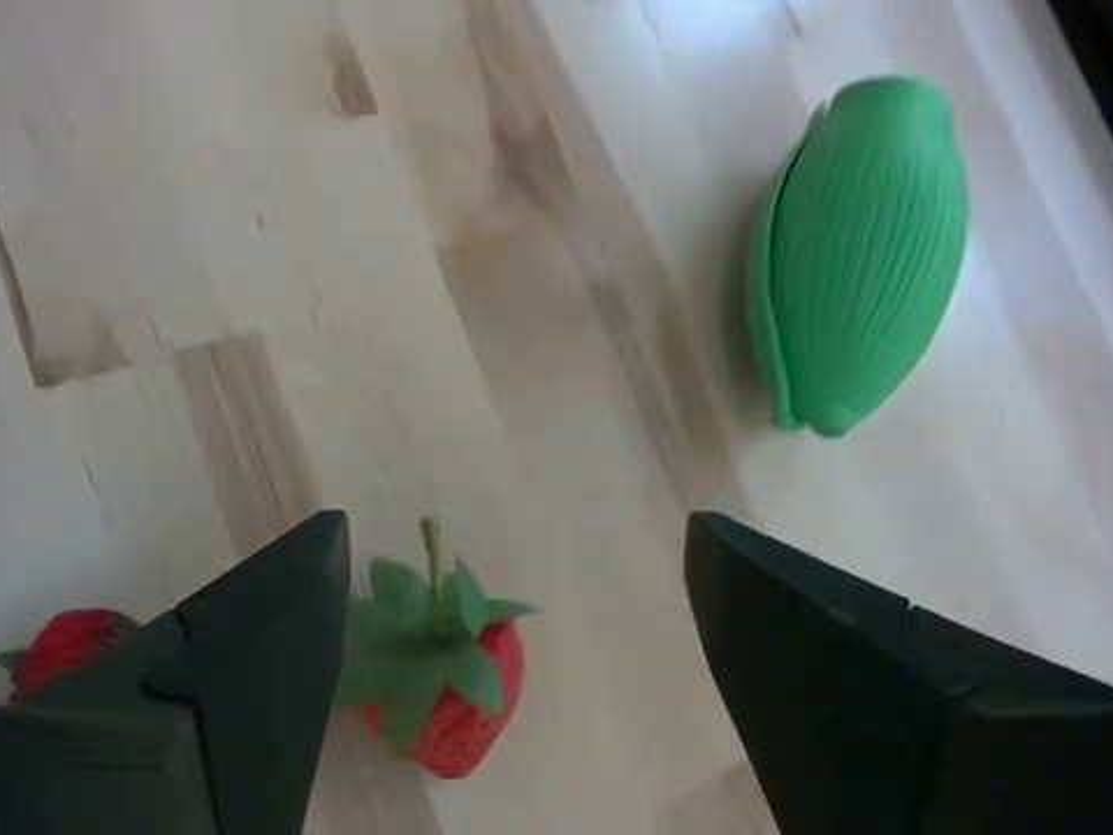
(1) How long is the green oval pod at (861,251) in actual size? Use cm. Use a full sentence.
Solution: Measured along its longest side, the green oval pod at (861,251) is about 9.2 centimeters.
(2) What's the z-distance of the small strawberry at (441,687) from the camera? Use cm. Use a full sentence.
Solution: The z-distance from the camera to the small strawberry at (441,687) is 12.3 centimeters.
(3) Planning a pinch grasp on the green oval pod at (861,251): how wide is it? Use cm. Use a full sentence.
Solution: The span of the green oval pod at (861,251) from edge to edge is 4.9 centimeters.
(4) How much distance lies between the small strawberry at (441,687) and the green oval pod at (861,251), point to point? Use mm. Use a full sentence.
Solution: Measured point to point, the small strawberry at (441,687) and the green oval pod at (861,251) are 140 millimeters apart.
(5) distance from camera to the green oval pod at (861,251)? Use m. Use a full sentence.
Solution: From where the picture was taken, the green oval pod at (861,251) is about 0.178 meters away.
